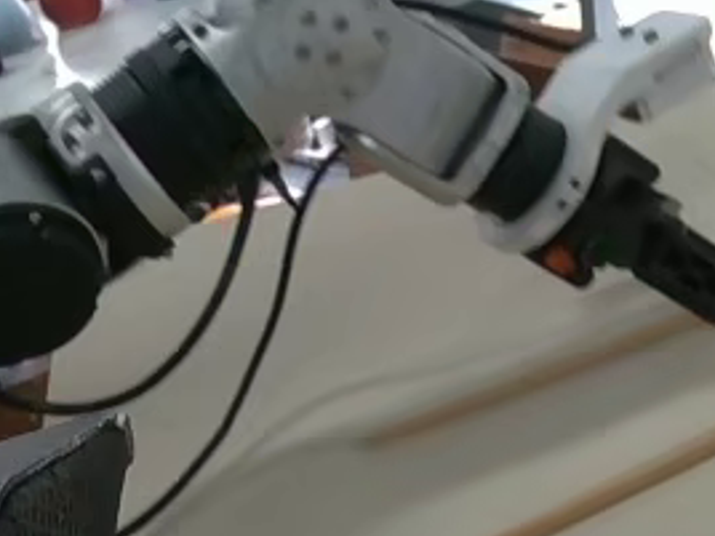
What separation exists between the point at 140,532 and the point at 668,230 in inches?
10.27

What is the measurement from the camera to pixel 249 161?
1.305 ft

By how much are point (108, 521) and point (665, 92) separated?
1.366ft

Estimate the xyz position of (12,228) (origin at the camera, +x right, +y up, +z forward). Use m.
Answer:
(-0.113, 0.013, 0.345)

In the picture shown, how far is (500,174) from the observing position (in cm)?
43.2

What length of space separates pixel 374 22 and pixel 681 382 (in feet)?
0.657

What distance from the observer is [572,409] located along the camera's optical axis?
1.482ft

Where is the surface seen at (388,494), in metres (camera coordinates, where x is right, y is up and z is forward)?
(0.013, -0.094, 0.427)

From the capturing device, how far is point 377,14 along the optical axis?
401 mm

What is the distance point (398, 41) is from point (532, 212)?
0.296 ft

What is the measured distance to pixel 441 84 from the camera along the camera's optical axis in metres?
0.415

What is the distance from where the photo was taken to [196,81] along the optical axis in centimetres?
38.5

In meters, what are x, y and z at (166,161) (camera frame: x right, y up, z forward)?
(-0.069, 0.038, 0.385)

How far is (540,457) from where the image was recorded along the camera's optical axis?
0.428m

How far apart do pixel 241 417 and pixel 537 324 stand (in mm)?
151

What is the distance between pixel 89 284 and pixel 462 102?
0.527 feet

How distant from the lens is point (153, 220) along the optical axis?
38.5 centimetres

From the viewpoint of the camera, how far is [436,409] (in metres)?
0.471
